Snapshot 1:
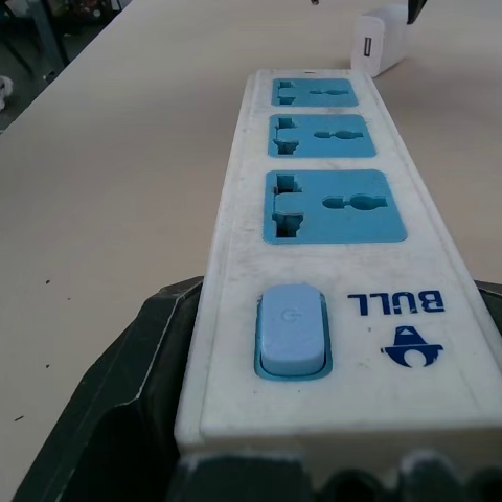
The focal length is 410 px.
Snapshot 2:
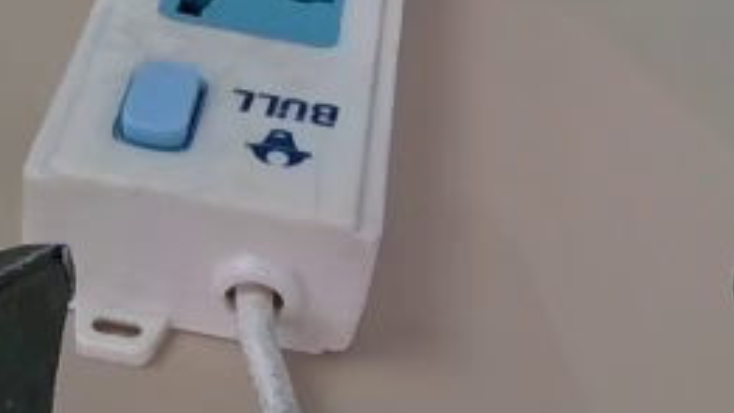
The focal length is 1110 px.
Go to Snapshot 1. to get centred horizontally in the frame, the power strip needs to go left.
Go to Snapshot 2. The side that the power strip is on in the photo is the left.
